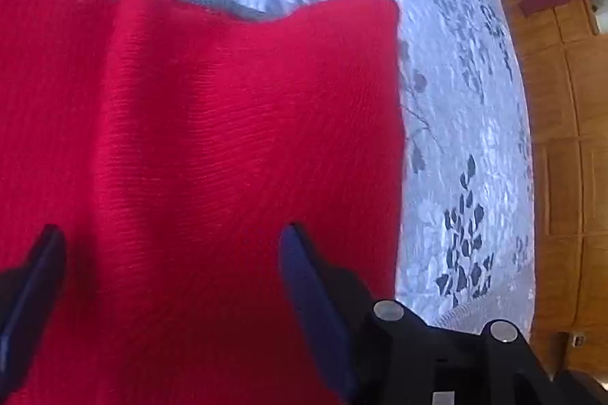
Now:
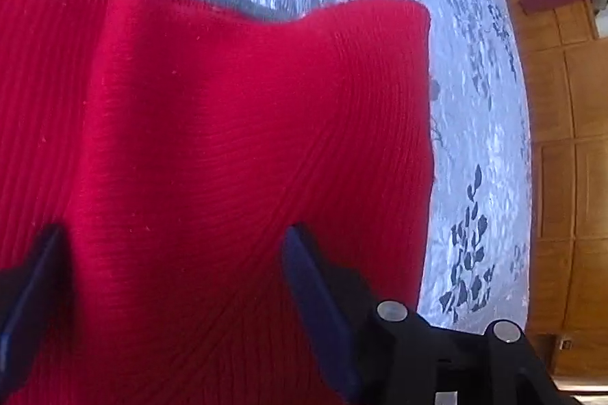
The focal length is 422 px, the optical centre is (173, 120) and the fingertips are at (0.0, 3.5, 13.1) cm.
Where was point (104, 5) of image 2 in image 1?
[115, 10]
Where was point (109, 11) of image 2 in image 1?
[119, 15]
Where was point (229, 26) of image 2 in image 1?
[222, 27]
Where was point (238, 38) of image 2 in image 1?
[230, 39]
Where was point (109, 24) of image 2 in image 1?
[119, 28]
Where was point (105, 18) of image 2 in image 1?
[115, 21]
